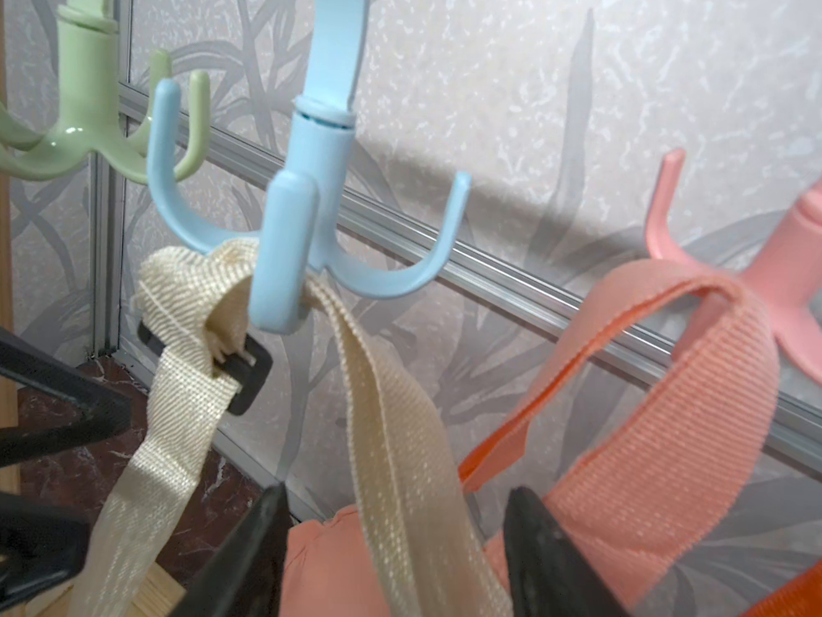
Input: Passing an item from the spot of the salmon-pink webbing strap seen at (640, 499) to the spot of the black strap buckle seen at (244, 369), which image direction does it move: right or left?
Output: left
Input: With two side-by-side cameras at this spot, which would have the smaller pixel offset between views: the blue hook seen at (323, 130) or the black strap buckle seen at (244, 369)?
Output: the black strap buckle
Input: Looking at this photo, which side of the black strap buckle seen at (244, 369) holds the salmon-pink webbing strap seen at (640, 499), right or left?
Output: right
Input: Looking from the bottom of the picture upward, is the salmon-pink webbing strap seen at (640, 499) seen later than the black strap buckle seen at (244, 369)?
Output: no
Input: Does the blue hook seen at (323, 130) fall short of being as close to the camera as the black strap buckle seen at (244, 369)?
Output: no
